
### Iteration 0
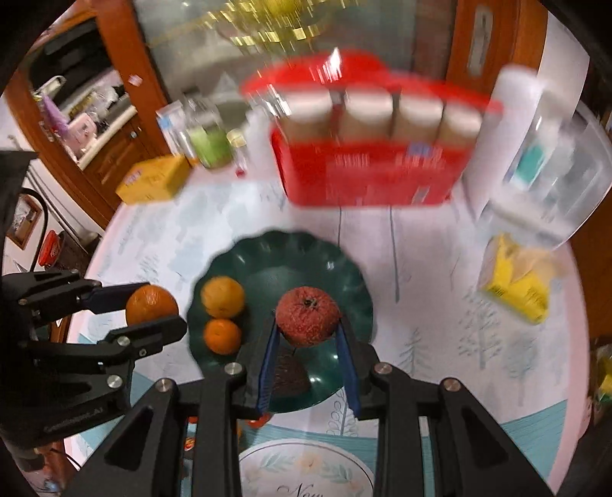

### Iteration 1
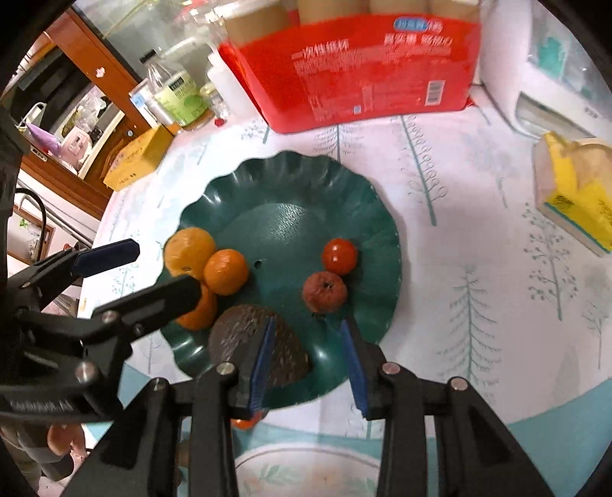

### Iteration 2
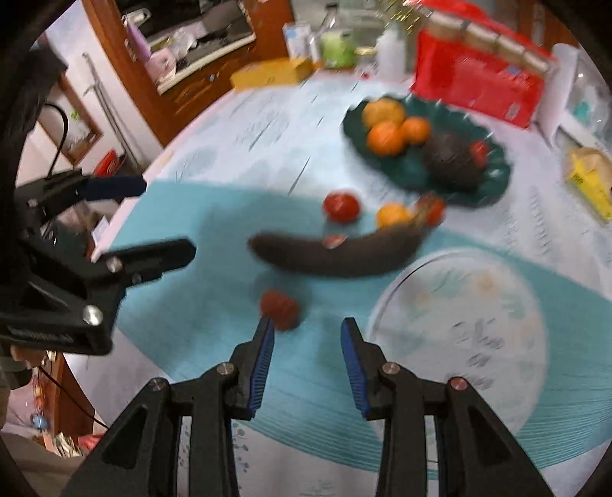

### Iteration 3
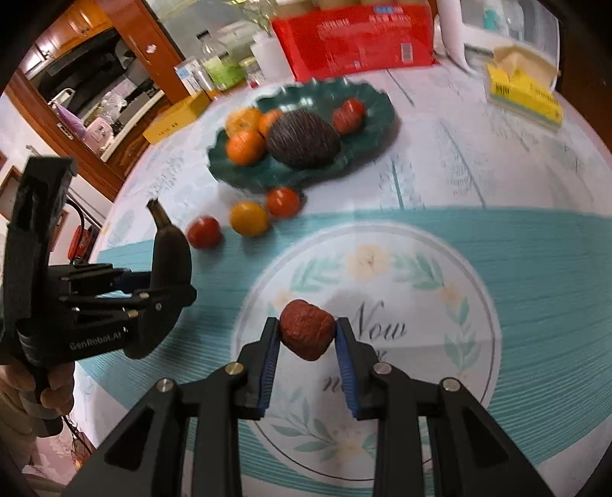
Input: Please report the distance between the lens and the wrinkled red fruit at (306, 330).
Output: 10.5 centimeters.
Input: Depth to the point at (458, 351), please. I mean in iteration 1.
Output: Maybe 14.5 centimeters.
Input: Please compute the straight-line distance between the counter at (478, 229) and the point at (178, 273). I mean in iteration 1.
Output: 27.8 centimeters
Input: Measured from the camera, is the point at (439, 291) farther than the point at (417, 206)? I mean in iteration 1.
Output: no
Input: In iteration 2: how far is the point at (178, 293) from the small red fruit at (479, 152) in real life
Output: Straight line: 39.1 centimeters.
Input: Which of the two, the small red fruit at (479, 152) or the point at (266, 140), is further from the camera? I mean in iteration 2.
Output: The point at (266, 140), I'd say.
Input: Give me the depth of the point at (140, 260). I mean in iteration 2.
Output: 9.5 centimeters, roughly.
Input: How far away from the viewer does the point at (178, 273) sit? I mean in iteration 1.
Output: Its depth is about 19.5 centimeters.
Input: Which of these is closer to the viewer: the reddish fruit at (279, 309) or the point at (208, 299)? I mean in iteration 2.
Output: The reddish fruit at (279, 309) is closer.
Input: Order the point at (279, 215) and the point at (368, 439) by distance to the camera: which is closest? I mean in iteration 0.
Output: The point at (368, 439) is closer.
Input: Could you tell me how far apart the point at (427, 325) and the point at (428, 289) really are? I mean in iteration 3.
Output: 2.6 centimeters or so.
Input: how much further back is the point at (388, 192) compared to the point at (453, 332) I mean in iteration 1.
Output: 5.4 centimeters more distance.
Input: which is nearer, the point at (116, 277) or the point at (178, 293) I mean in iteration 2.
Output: That's the point at (116, 277).
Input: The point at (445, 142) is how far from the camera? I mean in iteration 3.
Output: That's 19.6 centimeters.
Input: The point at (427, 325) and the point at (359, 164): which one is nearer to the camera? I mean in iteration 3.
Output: It's the point at (427, 325).
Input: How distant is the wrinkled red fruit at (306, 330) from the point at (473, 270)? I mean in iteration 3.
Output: ~13.2 centimeters
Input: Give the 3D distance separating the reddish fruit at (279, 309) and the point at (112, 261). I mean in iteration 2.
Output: Roughly 11.8 centimeters in a straight line.
